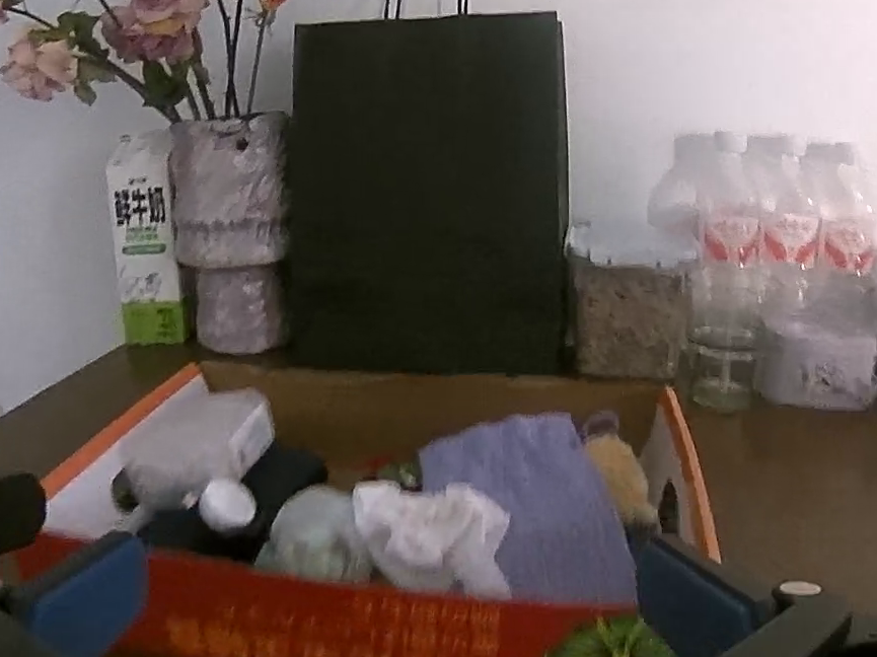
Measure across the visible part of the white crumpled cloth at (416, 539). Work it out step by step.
Real size ≈ 6.7 cm
Edge pixels: (362, 538), (500, 542)
Size in the image = √((500 − 362)² + (542 − 538)²) = 138 px
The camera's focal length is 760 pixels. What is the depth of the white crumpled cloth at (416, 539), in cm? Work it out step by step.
Depth = focal length × real size / size in the image = 760 × 6.7 / 138 = 36.9 cm
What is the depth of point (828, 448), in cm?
52.2
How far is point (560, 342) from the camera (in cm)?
67.8
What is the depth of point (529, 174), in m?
0.630
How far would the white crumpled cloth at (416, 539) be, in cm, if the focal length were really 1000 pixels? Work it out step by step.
Depth = focal length × real size / size in the image = 1000 × 6.7 / 138 = 48.6 cm
